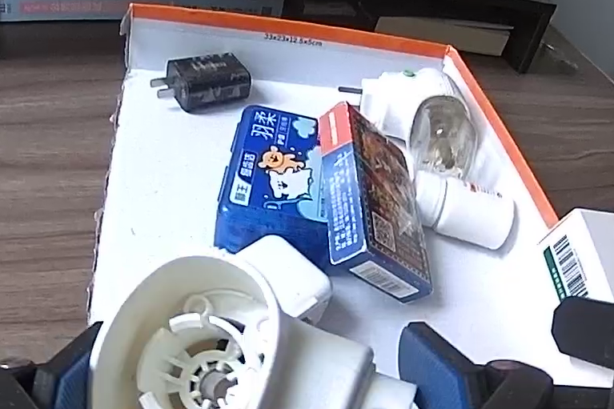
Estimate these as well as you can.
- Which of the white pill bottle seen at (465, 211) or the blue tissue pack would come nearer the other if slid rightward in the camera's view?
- The blue tissue pack
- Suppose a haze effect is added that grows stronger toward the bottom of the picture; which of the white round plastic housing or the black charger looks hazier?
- The white round plastic housing
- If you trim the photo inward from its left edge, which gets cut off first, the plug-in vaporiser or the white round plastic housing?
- The white round plastic housing
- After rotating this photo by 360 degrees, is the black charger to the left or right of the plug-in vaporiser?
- Left
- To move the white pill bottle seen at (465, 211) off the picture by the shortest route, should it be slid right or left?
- Right
